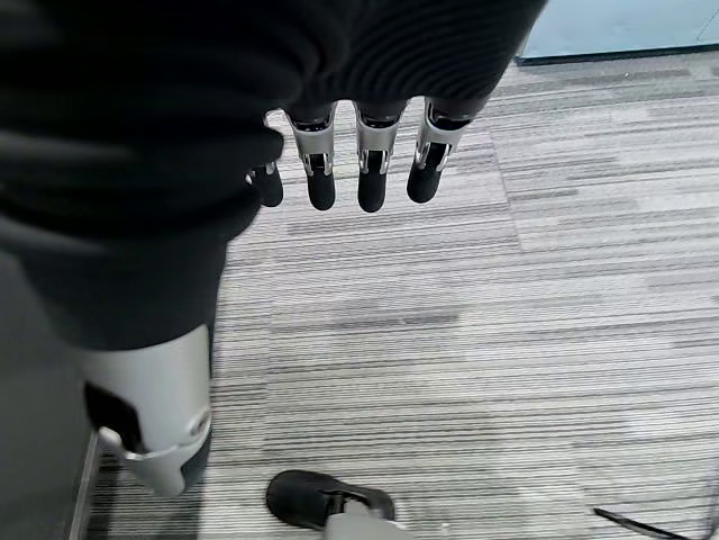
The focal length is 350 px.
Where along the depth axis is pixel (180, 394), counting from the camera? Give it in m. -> 0.080 metres
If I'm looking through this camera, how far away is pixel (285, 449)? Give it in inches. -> 21.5 inches
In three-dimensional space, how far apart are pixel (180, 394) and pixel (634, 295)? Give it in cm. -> 71.6 centimetres
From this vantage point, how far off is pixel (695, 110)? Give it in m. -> 0.700 metres
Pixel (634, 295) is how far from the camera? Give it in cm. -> 58.1 centimetres
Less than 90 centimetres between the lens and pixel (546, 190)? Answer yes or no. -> yes
